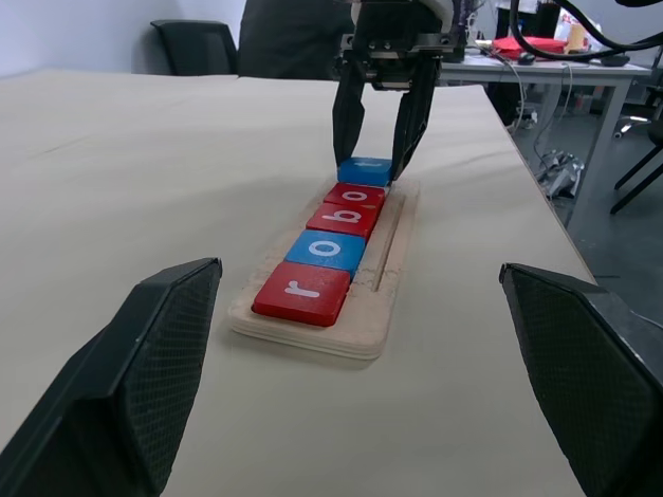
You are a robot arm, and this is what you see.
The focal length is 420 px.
1. Judge whether the wooden tray @ x=382, y=300 lies more than 10 cm away from the camera.
A. Yes B. No
A.
2. For my depth test, please say which of the spot at x=189, y=350 and the spot at x=326, y=242 is the farther object.
A. the spot at x=326, y=242 B. the spot at x=189, y=350
A.
3. Estimate depth: the spot at x=350, y=62.
A. 38.2 cm B. 16.2 cm C. 58.7 cm D. 24.9 cm
D.
4. depth from camera for the spot at x=520, y=165
A. 33.4 cm B. 22.5 cm C. 49.4 cm
A.
